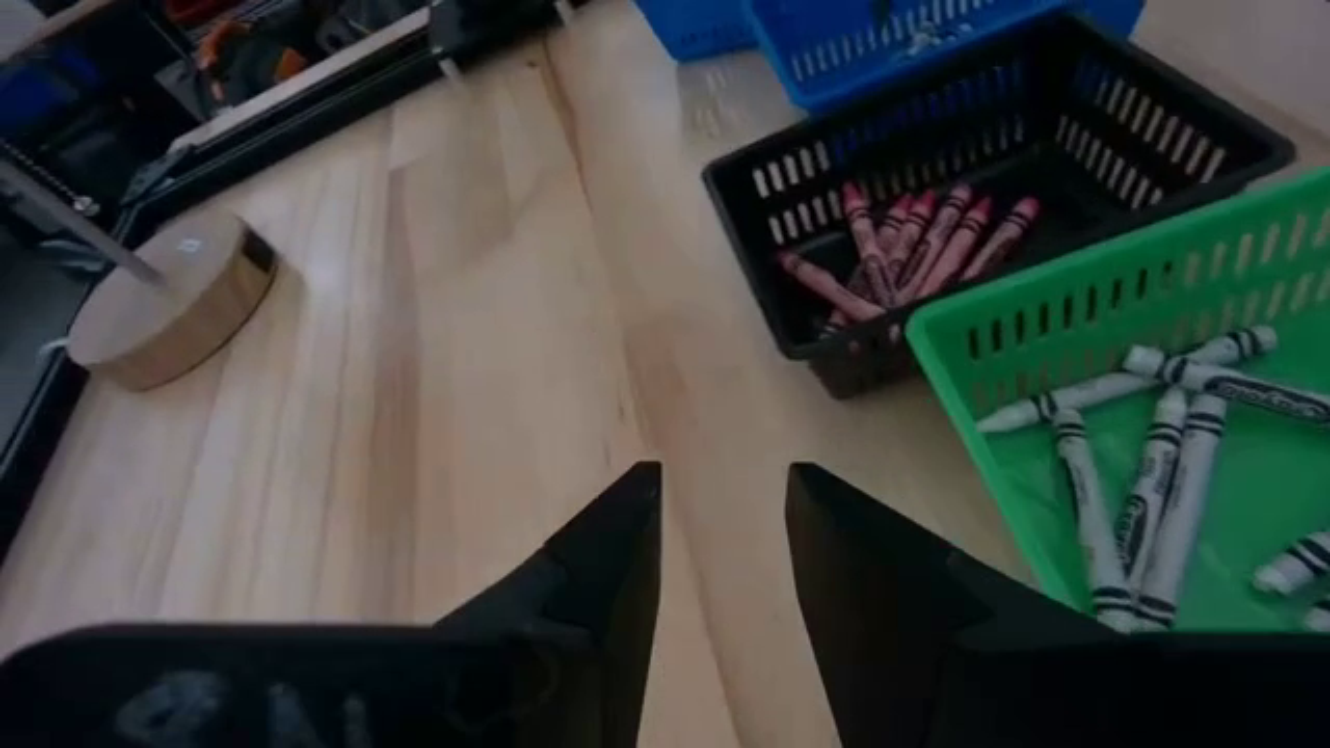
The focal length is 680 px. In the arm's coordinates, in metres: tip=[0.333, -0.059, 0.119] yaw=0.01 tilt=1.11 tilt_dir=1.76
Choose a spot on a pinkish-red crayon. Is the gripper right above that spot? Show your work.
Pinkish-red crayon: at (921, 210)
Spot straight below the gripper: (851, 707)
Gap right in the image ~ 0.067 m
Gap up in the image ~ 0.181 m
Image right, in the arm's axes = (cos(yaw), sin(yaw)) = (cos(0.01), sin(0.01)) = (1.000, 0.010)
Image up, in the arm's axes = (-sin(yaw), cos(yaw)) = (-0.010, 1.000)
Move = gap right * image right + gap up * image up = 0.067 * (1.000, 0.010) + 0.181 * (-0.010, 1.000) = (0.065, 0.182) m
New position = tip + move = (0.333, -0.059) + (0.065, 0.182) = (0.398, 0.123) m
Length of the move = sqrt(0.065**2 + 0.182**2) = 0.193 m
Lined up (within 0.02 m)? 0.193 >= 0.02, so no
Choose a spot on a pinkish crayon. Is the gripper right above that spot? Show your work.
Pinkish crayon: at (1013, 227)
Spot straight below the gripper: (851, 707)
Gap right in the image ~ 0.096 m
Gap up in the image ~ 0.159 m
Image right, in the arm's axes = (cos(yaw), sin(yaw)) = (cos(0.01), sin(0.01)) = (1.000, 0.010)
Image up, in the arm's axes = (-sin(yaw), cos(yaw)) = (-0.010, 1.000)
Move = gap right * image right + gap up * image up = 0.096 * (1.000, 0.010) + 0.159 * (-0.010, 1.000) = (0.094, 0.160) m
New position = tip + move = (0.333, -0.059) + (0.094, 0.160) = (0.427, 0.101) m
Length of the move = sqrt(0.094**2 + 0.160**2) = 0.186 m
Lined up (within 0.02 m)? 0.186 >= 0.02, so no
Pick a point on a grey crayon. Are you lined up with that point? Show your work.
Grey crayon: at (1212, 381)
Spot straight below the gripper: (851, 707)
Gap right in the image ~ 0.123 m
Gap up in the image ~ 0.072 m
Image right, in the arm's axes = (cos(yaw), sin(yaw)) = (cos(0.01), sin(0.01)) = (1.000, 0.010)
Image up, in the arm's axes = (-sin(yaw), cos(yaw)) = (-0.010, 1.000)
Move = gap right * image right + gap up * image up = 0.123 * (1.000, 0.010) + 0.072 * (-0.010, 1.000) = (0.122, 0.073) m
New position = tip + move = (0.333, -0.059) + (0.122, 0.073) = (0.455, 0.014) m
Length of the move = sqrt(0.122**2 + 0.073**2) = 0.142 m
Lined up (within 0.02 m)? 0.142 >= 0.02, so no
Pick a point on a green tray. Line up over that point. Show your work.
Green tray: at (1220, 271)
Spot straight below the gripper: (851, 707)
Gap right in the image ~ 0.131 m
Gap up in the image ~ 0.094 m
Image right, in the arm's axes = (cos(yaw), sin(yaw)) = (cos(0.01), sin(0.01)) = (1.000, 0.010)
Image up, in the arm's axes = (-sin(yaw), cos(yaw)) = (-0.010, 1.000)
Move = gap right * image right + gap up * image up = 0.131 * (1.000, 0.010) + 0.094 * (-0.010, 1.000) = (0.130, 0.095) m
New position = tip + move = (0.333, -0.059) + (0.130, 0.095) = (0.463, 0.036) m
Length of the move = sqrt(0.130**2 + 0.095**2) = 0.161 m
Lined up to begin with (within 0.02 m)? 0.161 >= 0.02, so no
